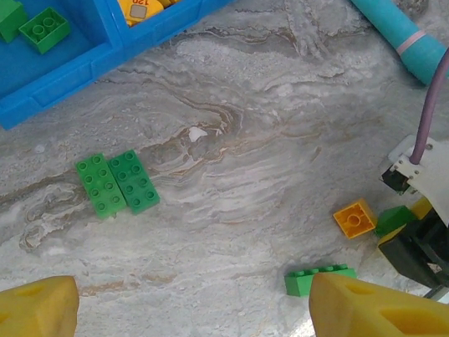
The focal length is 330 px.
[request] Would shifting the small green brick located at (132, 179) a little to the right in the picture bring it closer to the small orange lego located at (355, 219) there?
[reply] Yes.
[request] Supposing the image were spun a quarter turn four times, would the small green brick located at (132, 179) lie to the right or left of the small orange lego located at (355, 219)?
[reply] Left.
